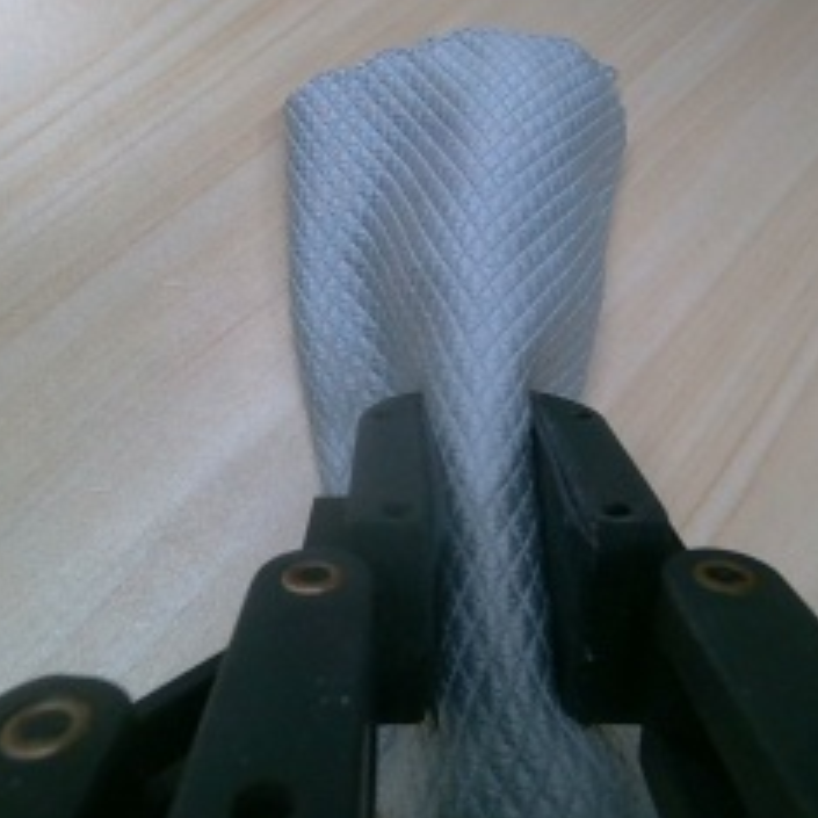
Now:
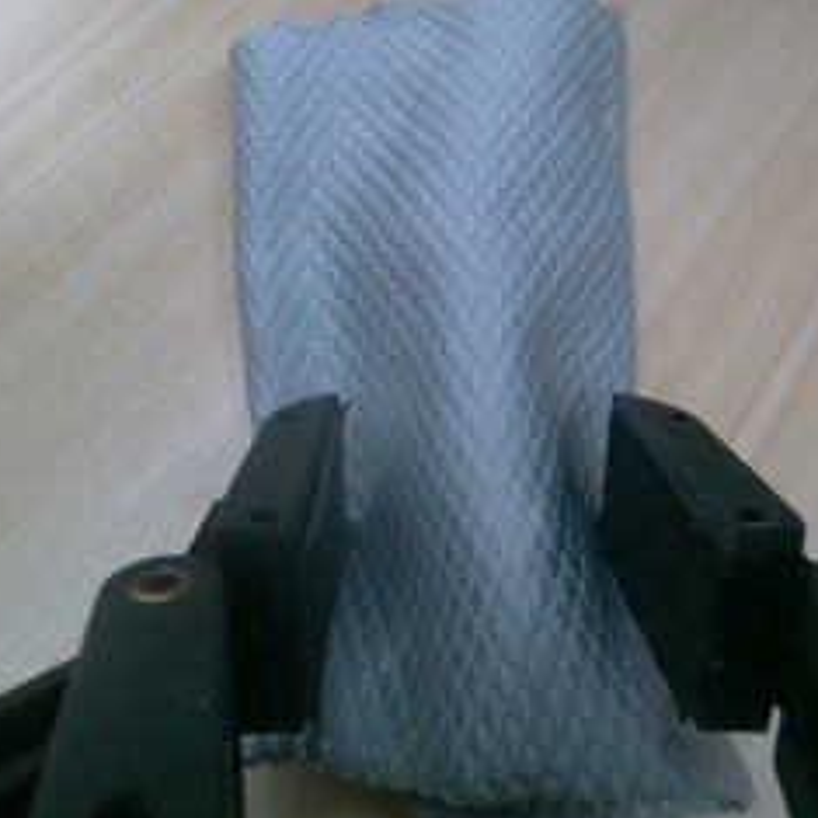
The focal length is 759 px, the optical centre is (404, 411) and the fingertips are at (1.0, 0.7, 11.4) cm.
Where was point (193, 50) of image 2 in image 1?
[198, 97]
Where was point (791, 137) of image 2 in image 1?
[770, 225]
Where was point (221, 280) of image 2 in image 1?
[206, 326]
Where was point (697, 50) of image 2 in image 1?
[687, 133]
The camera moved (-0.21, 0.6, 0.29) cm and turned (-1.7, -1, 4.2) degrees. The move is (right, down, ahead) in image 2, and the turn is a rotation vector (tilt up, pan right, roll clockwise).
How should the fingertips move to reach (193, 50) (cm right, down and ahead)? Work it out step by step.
In image 1: (198, 97)
Lens distortion: small
Without the rotation = (198, 97) rotated by (1.7, 1, -4.2) degrees = (186, 88)
Shift in y = 88 - 50 = 38 px
Pixels from centre = 88 - 411 = -323 px
Depth = (focal length × move down - pixels from centre × move ahead) / shift = (759 × 0.6 - (-323) × 0.29) / 38 = (455.4 - (-93.67)) / 38 = 549.07 / 38 = 14.4 cm
Right of the camera = (x - centre x) × depth / focal length = (193 - 404) × 14.4 / 759 = -4.0 cm
Down from the camera = (y - centre y) × depth / focal length = (50 - 411) × 14.4 / 759 = -6.8 cm
Offset = (right, down, depth) - fingertips = (-4.0, -6.8, 14.4) - (1.0, 0.7, 11.4) = (-5.0, -7.5, 3.0) cm
If I closed now, would that point be between the fingertips? no
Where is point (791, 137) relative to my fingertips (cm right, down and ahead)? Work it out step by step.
In image 1: (770, 225)
Lens distortion: small
Without the rotation = (770, 225) rotated by (1.7, 1, -4.2) degrees = (774, 172)
Shift in y = 172 - 137 = 35 px
Pixels from centre = 172 - 411 = -239 px
Depth = (focal length × move down - pixels from centre × move ahead) / shift = (759 × 0.6 - (-239) × 0.29) / 35 = (455.4 - (-69.31)) / 35 = 524.71 / 35 = 15.0 cm
Right of the camera = (x - centre x) × depth / focal length = (791 - 404) × 15.0 / 759 = 7.6 cm
Down from the camera = (y - centre y) × depth / focal length = (137 - 411) × 15.0 / 759 = -5.4 cm
Offset = (right, down, depth) - fingertips = (7.6, -5.4, 15.0) - (1.0, 0.7, 11.4) = (6.6, -6.1, 3.6) cm
If I closed now, would that point be between the fingertips? no
